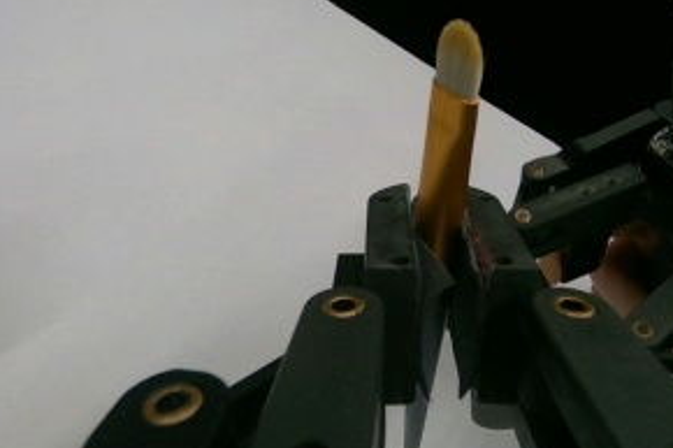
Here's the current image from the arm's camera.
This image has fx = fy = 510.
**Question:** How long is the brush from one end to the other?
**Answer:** The span of the brush along its longest direction is 4.1 cm.

